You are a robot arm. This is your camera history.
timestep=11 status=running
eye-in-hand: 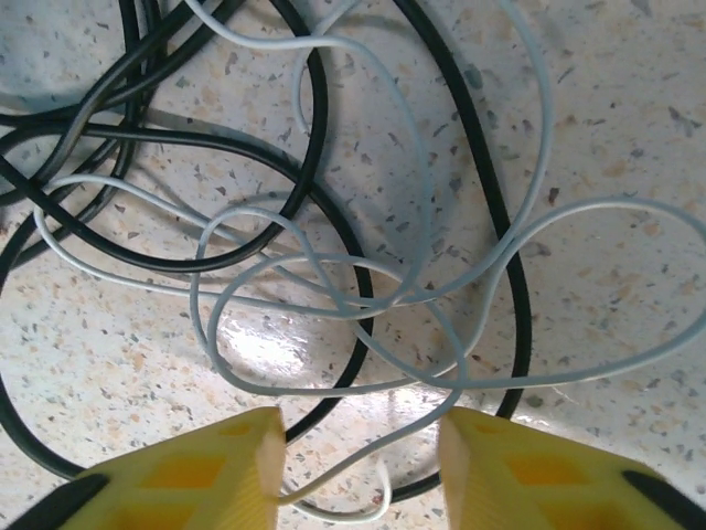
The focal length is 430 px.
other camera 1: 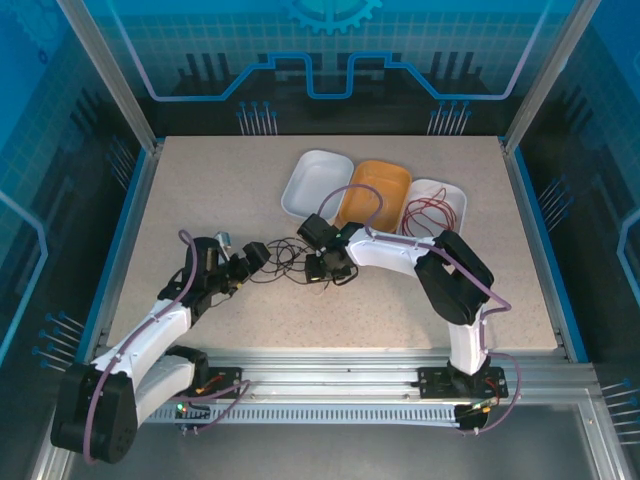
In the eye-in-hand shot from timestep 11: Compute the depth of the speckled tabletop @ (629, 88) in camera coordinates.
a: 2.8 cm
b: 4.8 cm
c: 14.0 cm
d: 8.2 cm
d: 8.2 cm
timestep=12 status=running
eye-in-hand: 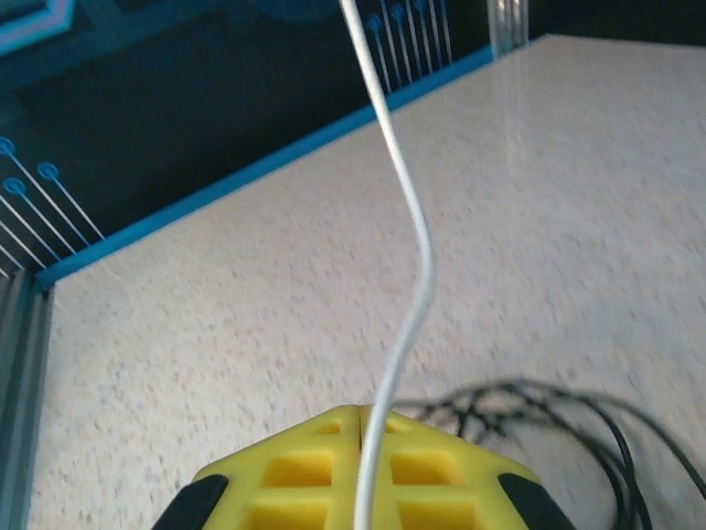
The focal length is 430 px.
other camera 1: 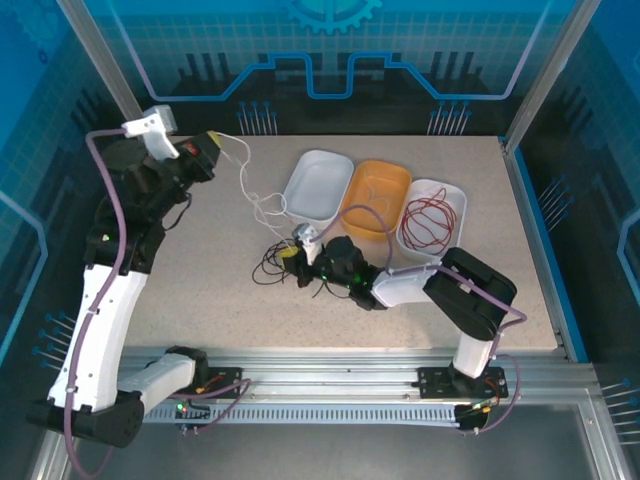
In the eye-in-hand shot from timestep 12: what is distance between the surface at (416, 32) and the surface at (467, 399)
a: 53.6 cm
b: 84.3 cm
a: 53.6 cm
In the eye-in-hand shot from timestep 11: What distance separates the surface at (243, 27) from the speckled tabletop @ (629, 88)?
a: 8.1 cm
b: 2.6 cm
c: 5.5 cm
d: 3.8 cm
a: 8.1 cm
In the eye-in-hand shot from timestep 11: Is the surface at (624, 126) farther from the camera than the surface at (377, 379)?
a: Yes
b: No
b: No
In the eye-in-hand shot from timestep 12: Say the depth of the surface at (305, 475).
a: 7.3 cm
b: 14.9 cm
a: 7.3 cm
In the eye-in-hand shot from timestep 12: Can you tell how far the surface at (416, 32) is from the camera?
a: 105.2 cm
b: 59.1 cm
b: 59.1 cm
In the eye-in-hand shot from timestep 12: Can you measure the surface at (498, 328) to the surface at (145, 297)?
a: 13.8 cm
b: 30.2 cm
b: 30.2 cm
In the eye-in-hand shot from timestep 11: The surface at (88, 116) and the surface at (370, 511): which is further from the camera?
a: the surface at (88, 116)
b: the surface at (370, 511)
b: the surface at (370, 511)
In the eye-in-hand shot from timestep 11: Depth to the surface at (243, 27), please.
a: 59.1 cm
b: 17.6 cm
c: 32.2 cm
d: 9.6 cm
d: 9.6 cm
